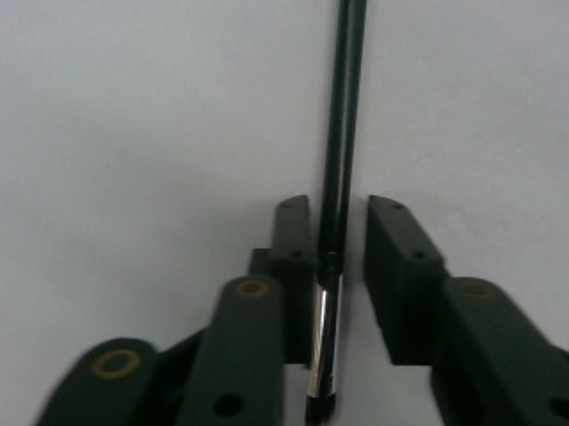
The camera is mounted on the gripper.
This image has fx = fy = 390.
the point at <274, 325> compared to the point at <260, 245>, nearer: point at <274, 325>
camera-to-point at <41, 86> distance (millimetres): 117
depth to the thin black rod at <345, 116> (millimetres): 107
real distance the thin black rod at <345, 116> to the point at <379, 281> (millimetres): 49
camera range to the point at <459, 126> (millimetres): 108
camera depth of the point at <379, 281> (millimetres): 83
